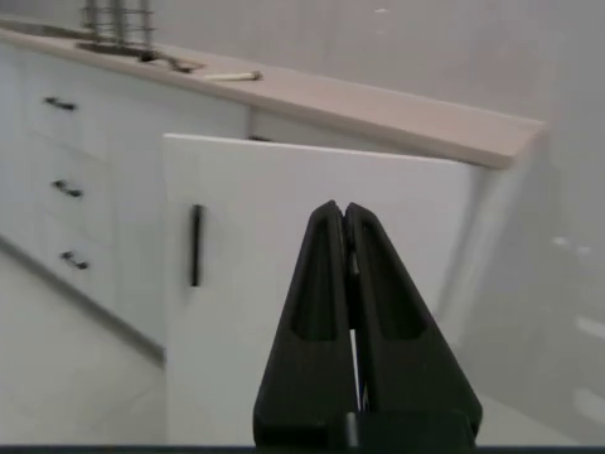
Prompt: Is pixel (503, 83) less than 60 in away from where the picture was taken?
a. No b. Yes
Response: b. Yes

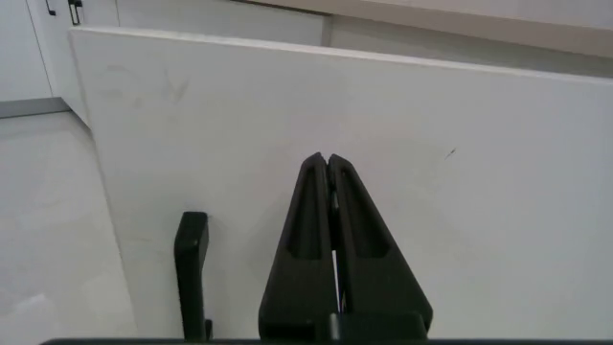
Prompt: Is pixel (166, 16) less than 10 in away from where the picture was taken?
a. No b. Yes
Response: a. No

